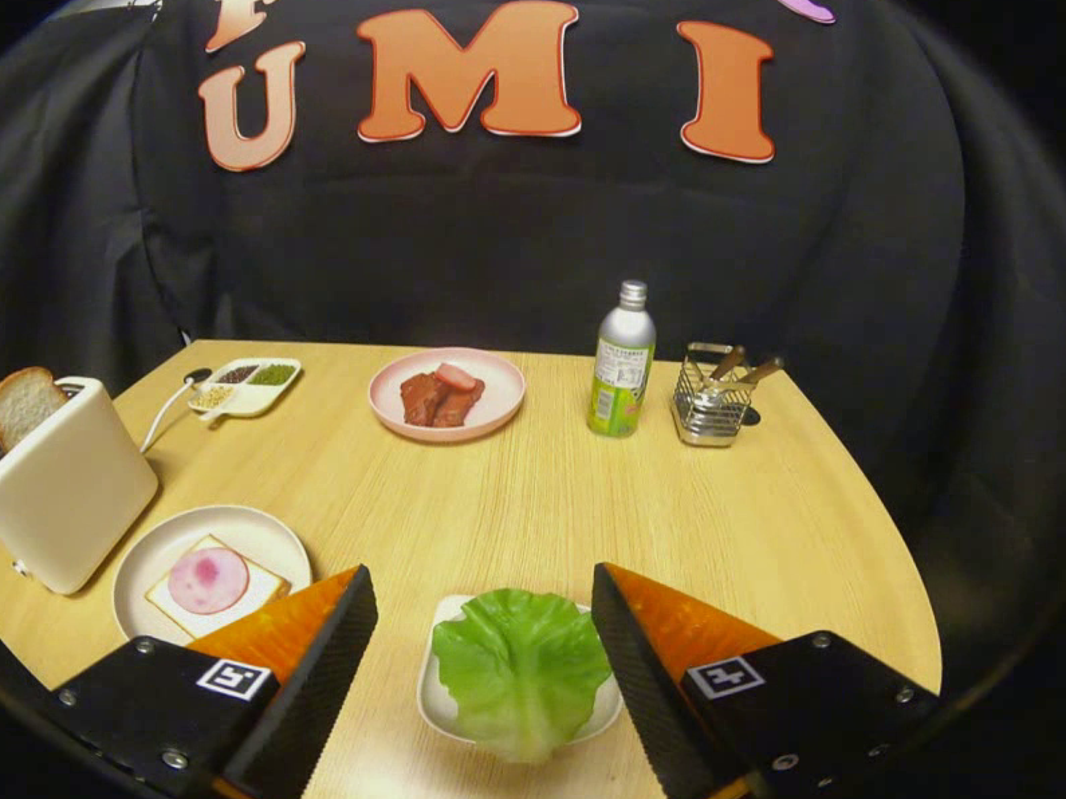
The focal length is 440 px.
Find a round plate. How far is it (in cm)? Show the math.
Pixel: (504, 381)
Edges: (369, 394), (523, 394)
Size in pixels = 523 - 369 = 154 px
Actual size ≈ 20.6 cm
Distance = focal length · actual size / size in pixels = 440 · 20.6 / 154 = 58.9 cm
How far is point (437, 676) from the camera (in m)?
0.243
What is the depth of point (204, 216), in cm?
79.3
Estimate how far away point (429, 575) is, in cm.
33.8
